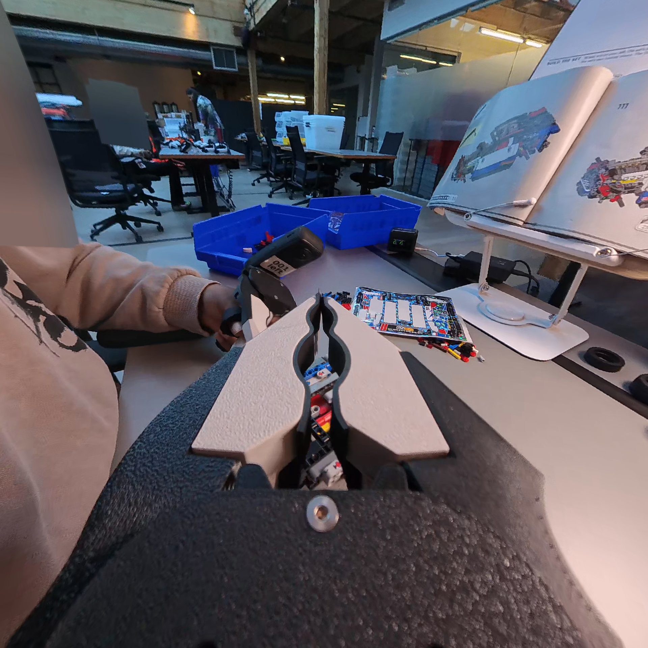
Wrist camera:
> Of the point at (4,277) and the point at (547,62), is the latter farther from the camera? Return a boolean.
True
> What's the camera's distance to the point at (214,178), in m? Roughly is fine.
4.20 m.
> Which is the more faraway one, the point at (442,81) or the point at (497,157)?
The point at (442,81).
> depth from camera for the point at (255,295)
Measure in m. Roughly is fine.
0.31 m.
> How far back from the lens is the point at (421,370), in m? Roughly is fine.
0.09 m.
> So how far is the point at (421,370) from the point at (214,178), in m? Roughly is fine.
5.00 m.
